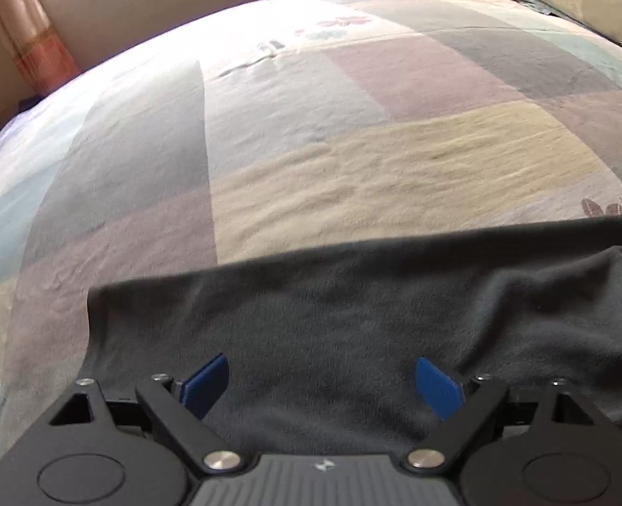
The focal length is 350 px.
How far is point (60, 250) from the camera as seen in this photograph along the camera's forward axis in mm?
281

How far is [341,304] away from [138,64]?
81.1 cm

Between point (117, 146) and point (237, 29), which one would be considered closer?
point (117, 146)

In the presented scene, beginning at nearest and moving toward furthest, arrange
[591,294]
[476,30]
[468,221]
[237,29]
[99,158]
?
[591,294]
[468,221]
[99,158]
[476,30]
[237,29]

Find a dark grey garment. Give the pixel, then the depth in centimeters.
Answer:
(374, 315), 18.5 centimeters

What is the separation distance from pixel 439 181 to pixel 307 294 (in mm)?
134

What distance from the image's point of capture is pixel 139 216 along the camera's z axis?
280mm

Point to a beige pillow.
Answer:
(607, 4)

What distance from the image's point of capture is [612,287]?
0.16 meters

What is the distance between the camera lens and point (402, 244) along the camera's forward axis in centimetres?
20.4

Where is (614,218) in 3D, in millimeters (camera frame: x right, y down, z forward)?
(226, -31, 185)

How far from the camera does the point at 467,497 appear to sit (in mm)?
44

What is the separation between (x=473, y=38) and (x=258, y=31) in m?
0.40

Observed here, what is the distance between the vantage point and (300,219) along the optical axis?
0.787ft

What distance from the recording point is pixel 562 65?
0.36 metres

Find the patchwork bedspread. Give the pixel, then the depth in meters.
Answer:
(374,158), 0.269 meters

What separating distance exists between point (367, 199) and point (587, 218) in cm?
16.8

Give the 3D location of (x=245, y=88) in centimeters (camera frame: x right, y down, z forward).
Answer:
(-8.3, -20.7, 39.8)

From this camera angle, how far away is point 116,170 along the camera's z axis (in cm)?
34.4

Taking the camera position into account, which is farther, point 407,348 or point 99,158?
point 99,158
